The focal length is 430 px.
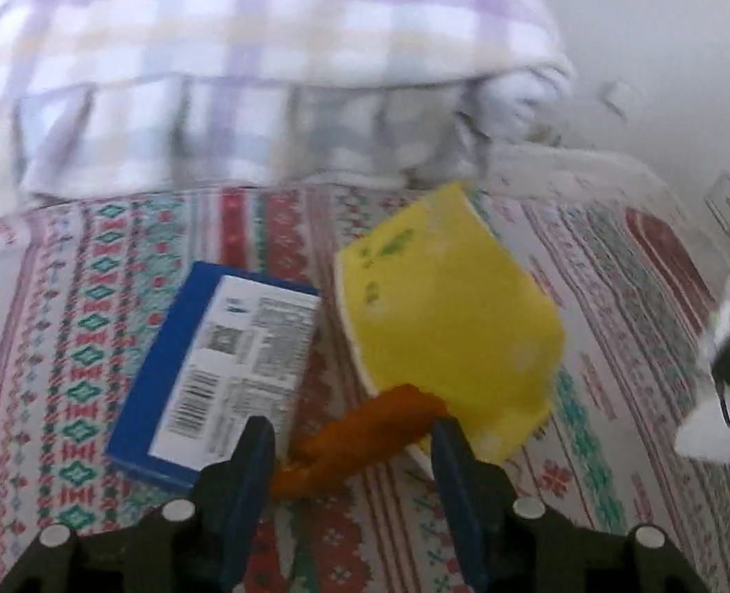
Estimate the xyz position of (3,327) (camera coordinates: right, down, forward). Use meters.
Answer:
(-0.175, 0.012, 0.152)

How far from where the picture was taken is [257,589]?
0.379 feet

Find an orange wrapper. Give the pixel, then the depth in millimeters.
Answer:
[363,435], 122 millimeters

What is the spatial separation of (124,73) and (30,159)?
6.0cm

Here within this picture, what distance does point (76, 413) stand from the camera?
5.49 inches

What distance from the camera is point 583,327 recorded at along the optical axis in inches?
8.75

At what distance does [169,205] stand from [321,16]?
127mm

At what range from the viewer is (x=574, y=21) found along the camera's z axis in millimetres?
816

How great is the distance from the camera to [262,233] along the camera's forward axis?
0.723ft

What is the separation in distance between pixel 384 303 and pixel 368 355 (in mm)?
19

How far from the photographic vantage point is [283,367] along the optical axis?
0.483 feet

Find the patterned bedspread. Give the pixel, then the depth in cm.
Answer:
(23, 372), 14.2 cm

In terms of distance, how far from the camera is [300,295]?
0.170 meters

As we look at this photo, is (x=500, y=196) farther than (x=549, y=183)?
No

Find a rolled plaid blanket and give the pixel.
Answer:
(203, 46)

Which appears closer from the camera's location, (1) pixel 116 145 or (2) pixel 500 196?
(1) pixel 116 145

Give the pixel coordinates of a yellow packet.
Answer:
(453, 310)

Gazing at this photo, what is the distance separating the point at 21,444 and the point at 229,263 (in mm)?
132

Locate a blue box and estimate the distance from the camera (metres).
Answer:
[217,372], 0.140 metres

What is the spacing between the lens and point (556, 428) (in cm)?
17.8

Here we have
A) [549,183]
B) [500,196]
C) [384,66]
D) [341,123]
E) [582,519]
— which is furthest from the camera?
[549,183]

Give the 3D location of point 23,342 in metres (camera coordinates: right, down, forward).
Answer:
(-0.158, 0.019, 0.151)
